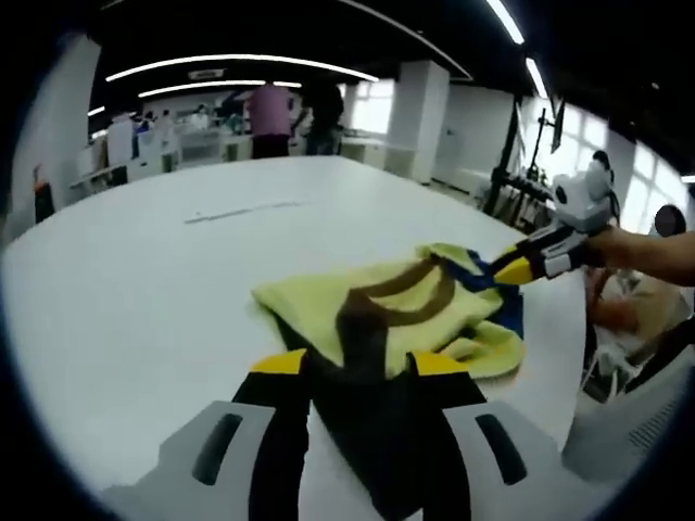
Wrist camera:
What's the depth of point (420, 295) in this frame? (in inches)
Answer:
8.9in.
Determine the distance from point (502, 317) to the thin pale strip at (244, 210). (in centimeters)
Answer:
Somewhere around 44.9cm.
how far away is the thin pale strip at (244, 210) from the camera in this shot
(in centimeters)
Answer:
Maybe 40.0cm.
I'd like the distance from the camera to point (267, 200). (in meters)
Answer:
About 0.459m from the camera.
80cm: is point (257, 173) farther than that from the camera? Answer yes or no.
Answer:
no
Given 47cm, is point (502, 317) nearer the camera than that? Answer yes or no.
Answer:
yes
